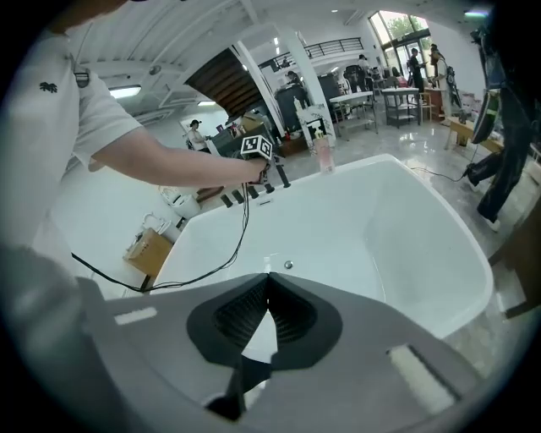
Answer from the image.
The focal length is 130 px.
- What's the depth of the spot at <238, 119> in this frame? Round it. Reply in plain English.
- As far as I can tell, the spot at <238, 119> is 9ft from the camera.
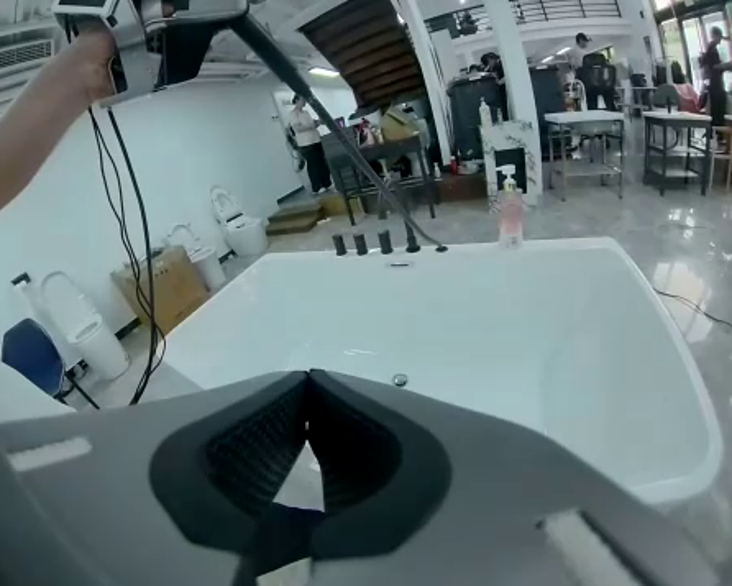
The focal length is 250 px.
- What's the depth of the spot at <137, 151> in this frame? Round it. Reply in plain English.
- As far as I can tell, the spot at <137, 151> is 6ft from the camera.
